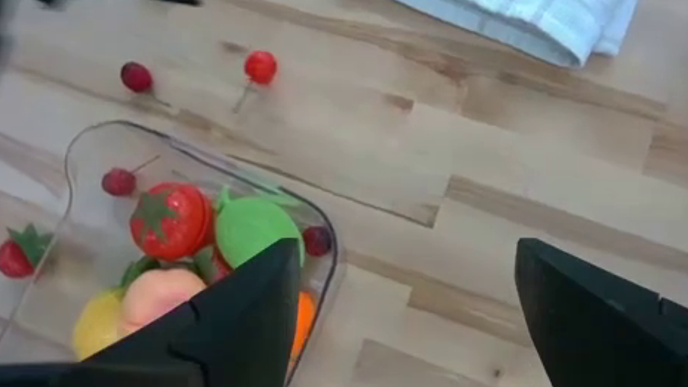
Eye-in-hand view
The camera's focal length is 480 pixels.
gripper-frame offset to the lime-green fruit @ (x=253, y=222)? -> 9.0cm to the left, 8.3cm down and 19.0cm forward
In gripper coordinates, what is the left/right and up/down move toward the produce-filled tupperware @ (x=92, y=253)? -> 22.9cm to the left and 13.0cm down
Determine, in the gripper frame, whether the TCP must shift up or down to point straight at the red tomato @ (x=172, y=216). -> down
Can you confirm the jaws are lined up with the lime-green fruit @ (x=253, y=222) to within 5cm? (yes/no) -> no
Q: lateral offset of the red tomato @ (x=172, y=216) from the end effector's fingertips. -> 14.3cm to the left
